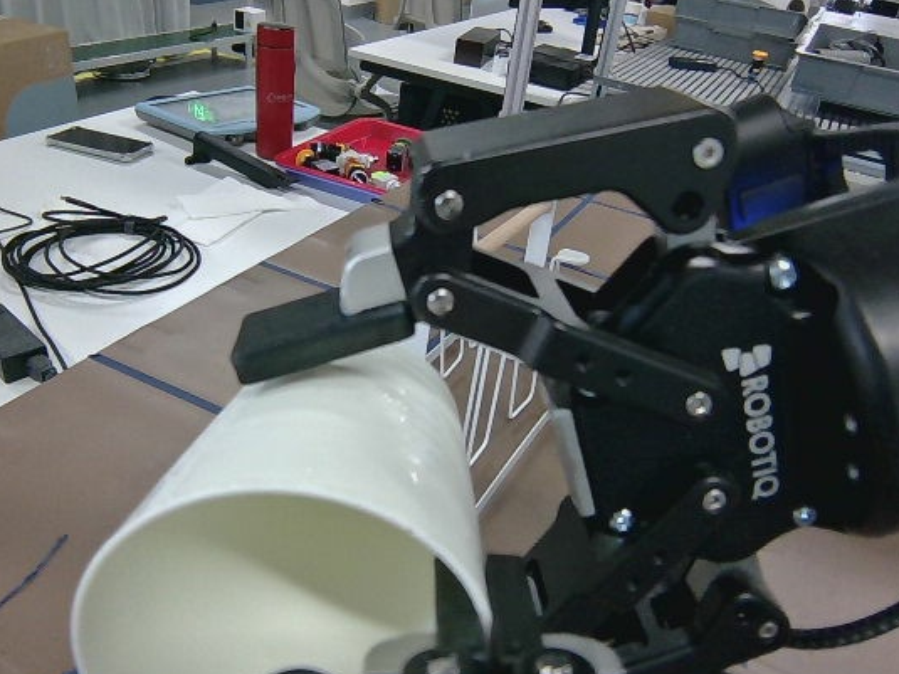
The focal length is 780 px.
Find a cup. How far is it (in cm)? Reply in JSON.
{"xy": [284, 550], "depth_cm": 19.8}
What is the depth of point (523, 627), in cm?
12.8
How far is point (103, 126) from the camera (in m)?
1.403
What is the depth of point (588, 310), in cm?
17.1
